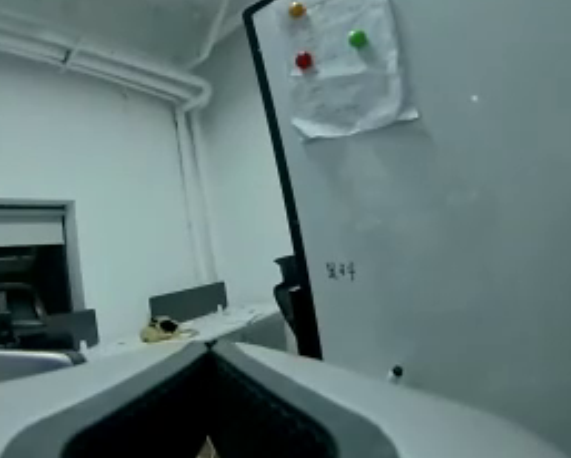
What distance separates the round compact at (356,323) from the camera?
not in frame
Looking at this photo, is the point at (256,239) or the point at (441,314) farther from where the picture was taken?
the point at (256,239)
